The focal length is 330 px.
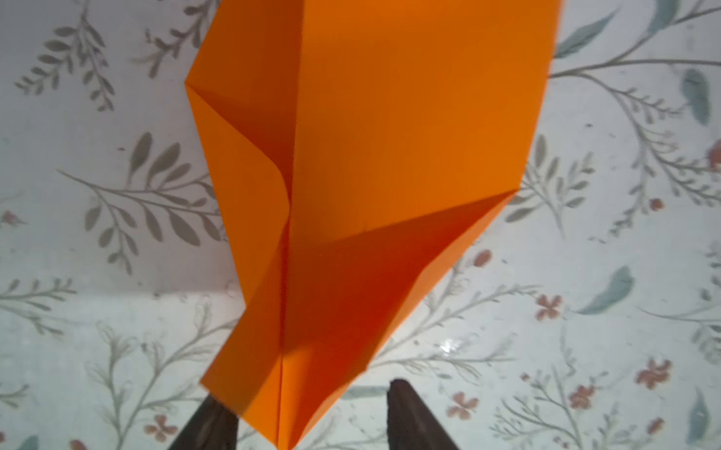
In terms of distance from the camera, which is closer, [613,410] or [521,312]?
[521,312]

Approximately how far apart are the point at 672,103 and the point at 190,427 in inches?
7.56

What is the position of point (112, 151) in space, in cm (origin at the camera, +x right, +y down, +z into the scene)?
(-8.3, -2.3, 9.8)

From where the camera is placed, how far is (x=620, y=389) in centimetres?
17.3

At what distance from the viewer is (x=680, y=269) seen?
0.163 m

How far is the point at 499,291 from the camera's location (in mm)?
145

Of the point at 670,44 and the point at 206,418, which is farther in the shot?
the point at 670,44

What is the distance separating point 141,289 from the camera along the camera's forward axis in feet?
0.363

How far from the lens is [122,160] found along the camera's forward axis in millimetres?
99

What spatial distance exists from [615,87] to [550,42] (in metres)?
0.033

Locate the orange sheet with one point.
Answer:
(381,125)

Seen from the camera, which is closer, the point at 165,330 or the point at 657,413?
the point at 165,330

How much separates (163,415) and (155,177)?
9.0cm

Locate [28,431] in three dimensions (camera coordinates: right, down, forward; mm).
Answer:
(-129, 76, 113)

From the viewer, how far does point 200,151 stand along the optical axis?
10.5 centimetres

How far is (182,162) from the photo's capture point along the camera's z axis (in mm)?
104

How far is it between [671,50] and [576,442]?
6.37 inches

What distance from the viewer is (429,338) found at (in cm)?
14.3
